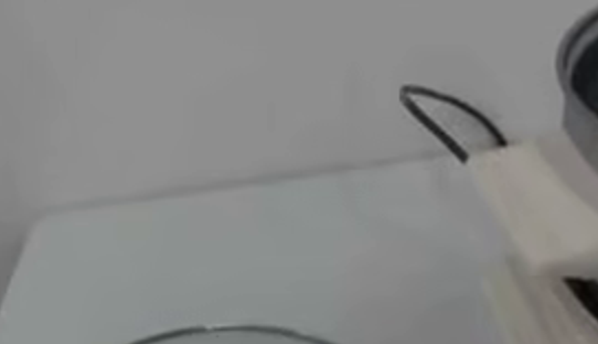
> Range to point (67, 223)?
64.8 centimetres
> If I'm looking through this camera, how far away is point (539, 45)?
65.9 centimetres
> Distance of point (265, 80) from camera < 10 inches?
No
